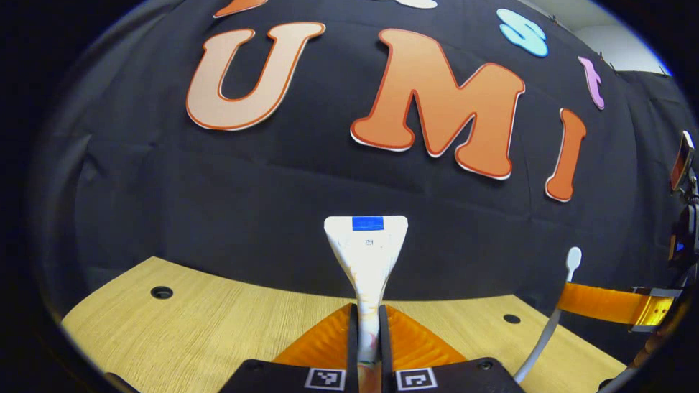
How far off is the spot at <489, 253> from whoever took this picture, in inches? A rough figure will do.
20 in

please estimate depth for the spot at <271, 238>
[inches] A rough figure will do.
19 in

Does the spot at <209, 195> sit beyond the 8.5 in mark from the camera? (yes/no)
yes

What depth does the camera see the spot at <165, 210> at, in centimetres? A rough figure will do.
47 cm

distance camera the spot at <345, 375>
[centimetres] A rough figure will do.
6 cm

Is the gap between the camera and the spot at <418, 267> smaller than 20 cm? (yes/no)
no

